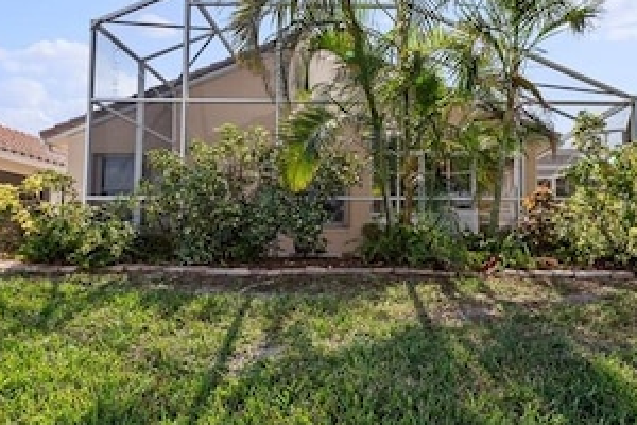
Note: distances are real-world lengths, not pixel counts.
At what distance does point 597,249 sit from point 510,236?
1247mm

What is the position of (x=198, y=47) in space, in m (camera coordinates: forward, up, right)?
(10.97, 3.01, -2.13)

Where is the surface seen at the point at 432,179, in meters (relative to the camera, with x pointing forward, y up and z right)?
(8.42, 0.48, 1.72)

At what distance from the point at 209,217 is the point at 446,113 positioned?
3576 millimetres

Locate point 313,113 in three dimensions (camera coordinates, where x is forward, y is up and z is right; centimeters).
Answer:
(772, 130, -3)

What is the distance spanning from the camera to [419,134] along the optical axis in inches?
303

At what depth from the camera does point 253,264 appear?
8.08 meters

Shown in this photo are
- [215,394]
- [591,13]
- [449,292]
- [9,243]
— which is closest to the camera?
[215,394]

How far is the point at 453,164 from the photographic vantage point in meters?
8.64

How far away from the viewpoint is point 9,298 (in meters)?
6.03

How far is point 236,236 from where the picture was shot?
26.7 ft

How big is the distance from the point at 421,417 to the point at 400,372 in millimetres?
674

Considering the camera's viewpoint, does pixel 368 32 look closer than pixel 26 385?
No

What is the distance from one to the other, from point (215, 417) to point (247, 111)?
966 cm

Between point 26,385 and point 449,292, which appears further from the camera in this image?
point 449,292

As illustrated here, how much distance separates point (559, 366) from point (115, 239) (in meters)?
6.11

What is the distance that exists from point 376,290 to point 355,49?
300cm

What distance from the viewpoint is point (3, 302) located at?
5.89 meters

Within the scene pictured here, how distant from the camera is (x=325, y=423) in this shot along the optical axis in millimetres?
3156

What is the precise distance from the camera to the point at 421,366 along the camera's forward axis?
3945mm

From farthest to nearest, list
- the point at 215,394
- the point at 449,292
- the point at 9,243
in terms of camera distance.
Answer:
the point at 9,243 → the point at 449,292 → the point at 215,394

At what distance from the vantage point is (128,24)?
10.5m

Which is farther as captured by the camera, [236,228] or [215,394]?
[236,228]
